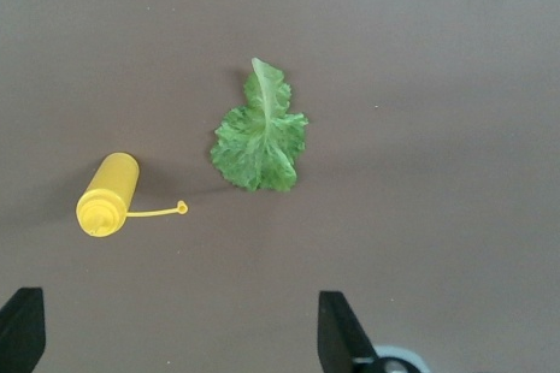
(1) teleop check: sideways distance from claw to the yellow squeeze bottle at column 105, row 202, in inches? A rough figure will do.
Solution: Left by 3 in.
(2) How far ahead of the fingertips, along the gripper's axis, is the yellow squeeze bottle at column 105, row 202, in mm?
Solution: 261 mm.
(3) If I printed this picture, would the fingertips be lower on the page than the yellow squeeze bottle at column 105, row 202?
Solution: Yes.
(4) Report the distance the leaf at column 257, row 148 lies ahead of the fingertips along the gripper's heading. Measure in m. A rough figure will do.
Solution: 0.41 m.
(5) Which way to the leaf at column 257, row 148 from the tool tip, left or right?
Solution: Right.
